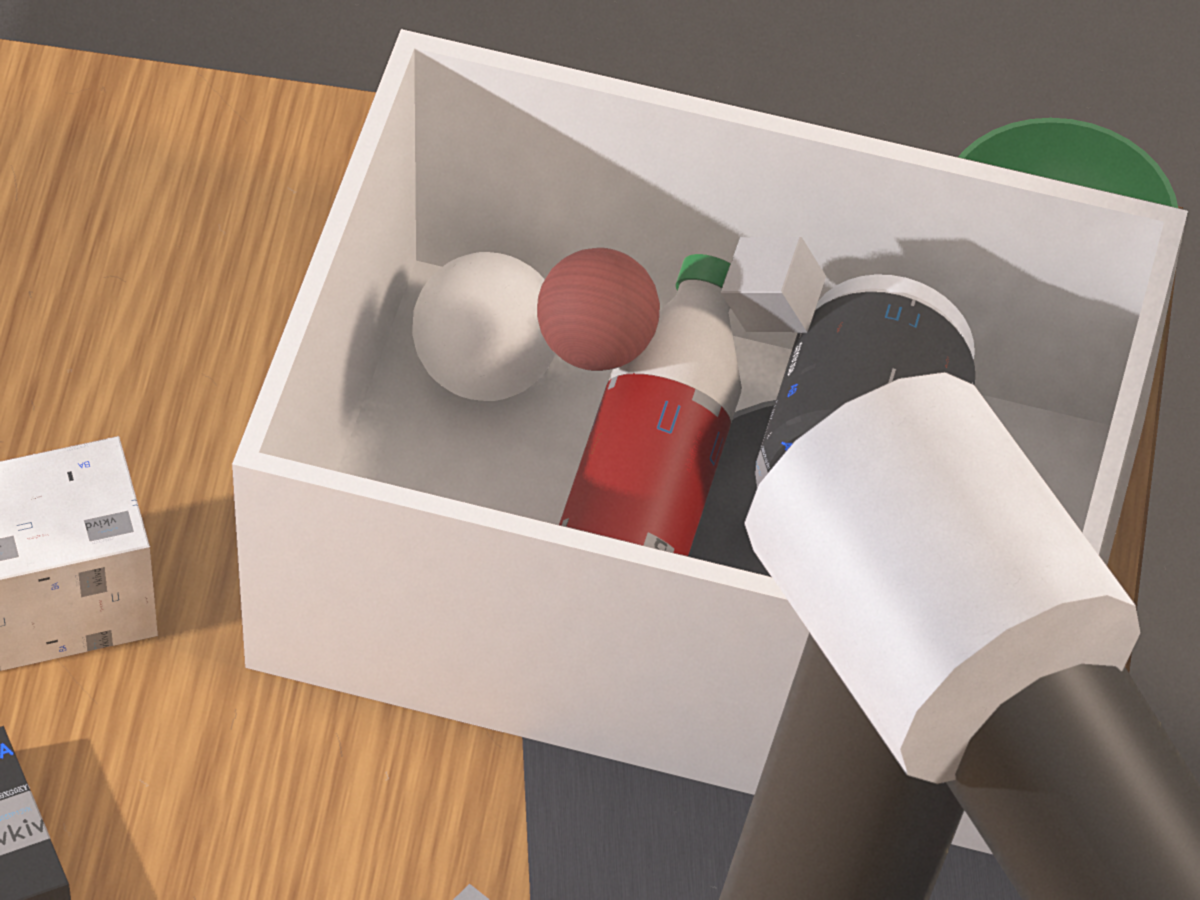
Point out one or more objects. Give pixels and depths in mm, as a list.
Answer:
- block [773,284]: 2233 mm

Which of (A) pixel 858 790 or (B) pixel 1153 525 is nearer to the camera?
(A) pixel 858 790

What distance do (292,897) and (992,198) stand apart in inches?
18.06

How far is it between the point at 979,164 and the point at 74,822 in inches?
20.43

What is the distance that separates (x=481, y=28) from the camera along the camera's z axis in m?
3.49

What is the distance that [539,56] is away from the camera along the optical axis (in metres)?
3.48

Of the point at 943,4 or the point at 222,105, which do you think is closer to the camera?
the point at 222,105

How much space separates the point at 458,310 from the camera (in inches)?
91.35

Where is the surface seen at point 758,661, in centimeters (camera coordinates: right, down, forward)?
(7.1, 9.4, 215.9)

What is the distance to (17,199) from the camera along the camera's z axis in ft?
8.01

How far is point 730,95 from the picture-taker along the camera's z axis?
3.46 meters

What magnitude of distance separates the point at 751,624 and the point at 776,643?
16 mm

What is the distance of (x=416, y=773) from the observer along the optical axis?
7.400 ft

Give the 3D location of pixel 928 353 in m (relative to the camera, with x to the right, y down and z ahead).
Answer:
(0.151, -0.044, 2.225)

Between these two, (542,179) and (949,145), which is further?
(949,145)

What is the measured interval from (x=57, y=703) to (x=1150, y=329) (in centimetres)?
53.9

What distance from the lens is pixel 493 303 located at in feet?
7.61

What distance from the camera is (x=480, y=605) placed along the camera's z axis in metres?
2.18
